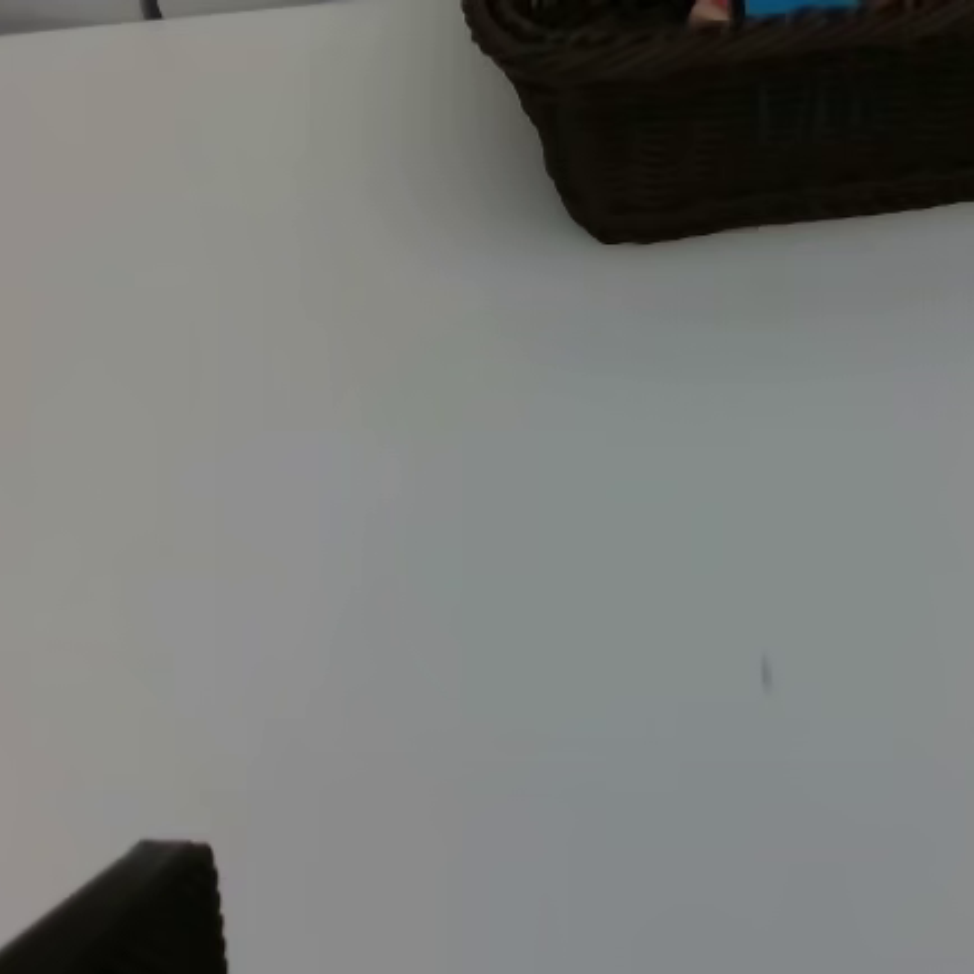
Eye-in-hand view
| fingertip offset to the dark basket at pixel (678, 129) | 19 millimetres to the right, then 26 millimetres up, then 364 millimetres forward |
